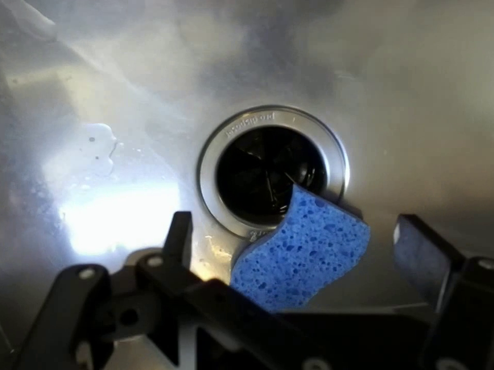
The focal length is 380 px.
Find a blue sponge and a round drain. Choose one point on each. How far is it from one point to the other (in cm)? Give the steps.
Blue sponge: at (309, 252), depth ≈ 30.5 cm
Round drain: at (272, 149), depth ≈ 32.5 cm
Offset in the image plane ≈ 8.9 cm
Depth offset = 32.5 - 30.5 = 2.0 cm
Distance = sqrt(offset in the image plane^2 + depth offset^2) = sqrt(8.9^2 + 2.0^2) = 9.1 cm
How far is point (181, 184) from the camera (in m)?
0.307
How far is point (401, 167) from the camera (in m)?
0.292
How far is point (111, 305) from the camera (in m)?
0.108
